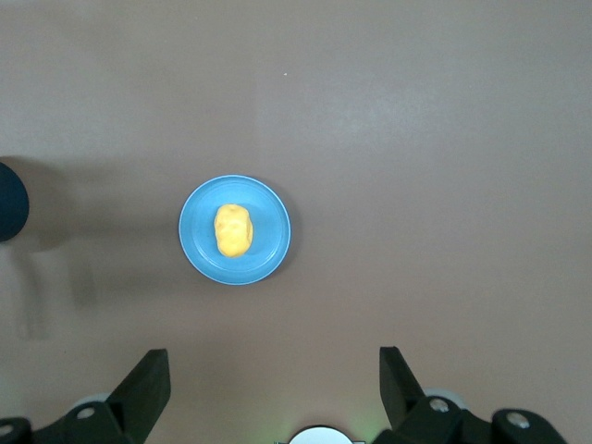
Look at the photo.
Q1. How far does the surface at (29,339) lie from the point of view of this shot? No need to be exact. Tell me briefly.
A1. About 70 centimeters.

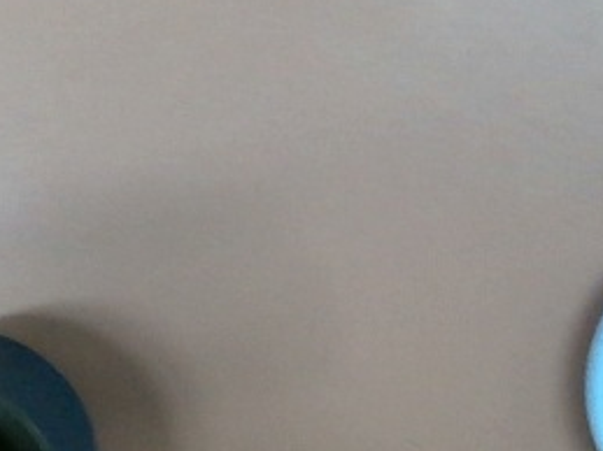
Q2. How far does the surface at (217,49) lie from the point of view of this shot? No need to be exact. Tell me briefly.
A2. About 51 centimeters.

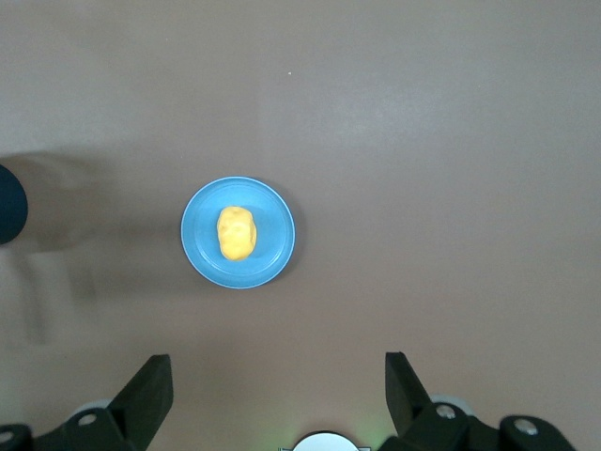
Q3. How far does the surface at (431,417) lie from the point of view of this shot? No need to be exact. Tell me briefly.
A3. About 10 centimeters.

